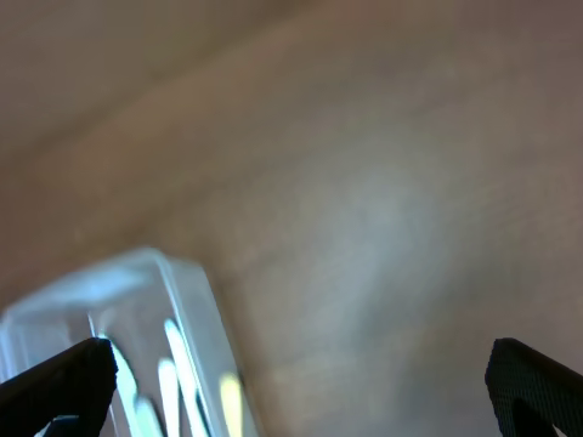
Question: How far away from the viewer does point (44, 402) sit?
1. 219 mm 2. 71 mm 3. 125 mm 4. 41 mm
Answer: 2

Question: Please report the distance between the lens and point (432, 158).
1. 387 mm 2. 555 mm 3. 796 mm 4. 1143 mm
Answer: 1

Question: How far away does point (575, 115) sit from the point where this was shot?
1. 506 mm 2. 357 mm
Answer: 2

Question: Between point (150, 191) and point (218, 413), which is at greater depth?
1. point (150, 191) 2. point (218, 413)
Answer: 1

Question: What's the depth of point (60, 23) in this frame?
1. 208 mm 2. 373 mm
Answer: 2

